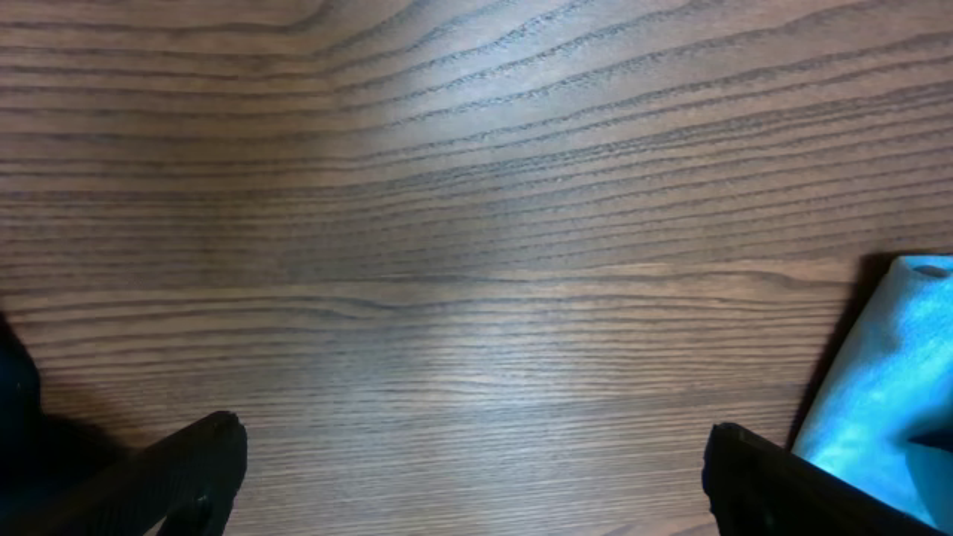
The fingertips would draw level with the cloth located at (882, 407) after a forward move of 5.1in.
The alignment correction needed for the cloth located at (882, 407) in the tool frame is 8.6in right and 4.3in down.
